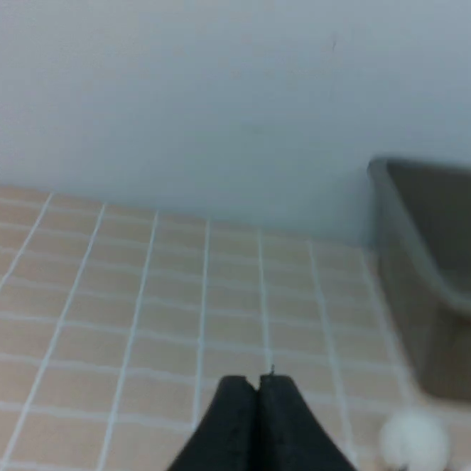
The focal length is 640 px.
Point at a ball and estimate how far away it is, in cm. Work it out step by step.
Pixel: (413, 434)
Edges: (380, 448), (450, 448)
Size in the image = 450 − 380 = 70 px
Real size ≈ 3.8 cm
Distance = focal length × real size ÷ size in the image = 640 × 3.8 ÷ 70 = 34.7 cm
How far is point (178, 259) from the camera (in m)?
0.530
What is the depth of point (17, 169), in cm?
59.1
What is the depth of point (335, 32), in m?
0.525
